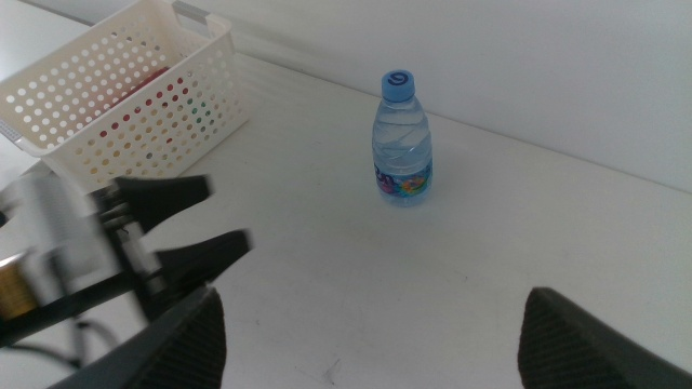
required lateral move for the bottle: right
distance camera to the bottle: 49.0 centimeters
